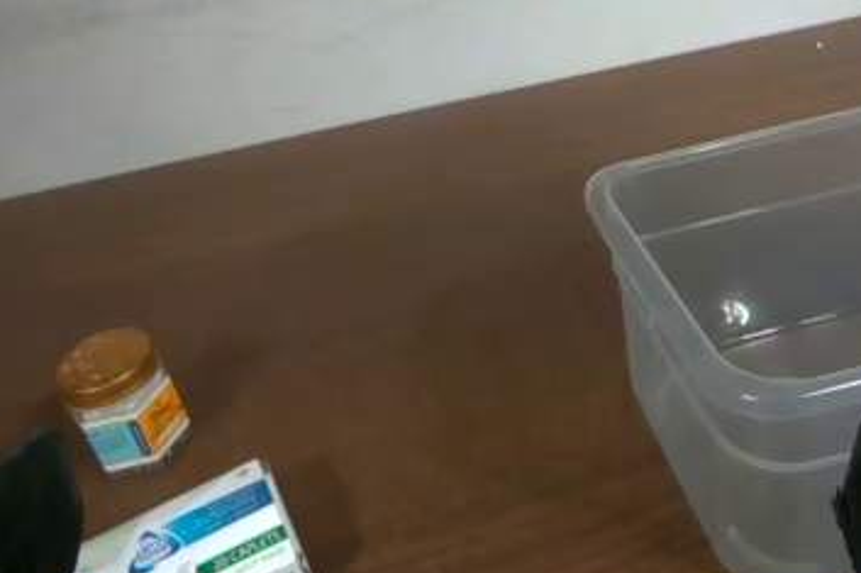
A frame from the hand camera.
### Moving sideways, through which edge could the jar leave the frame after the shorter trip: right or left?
Left.

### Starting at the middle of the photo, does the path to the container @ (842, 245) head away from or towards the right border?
Towards.

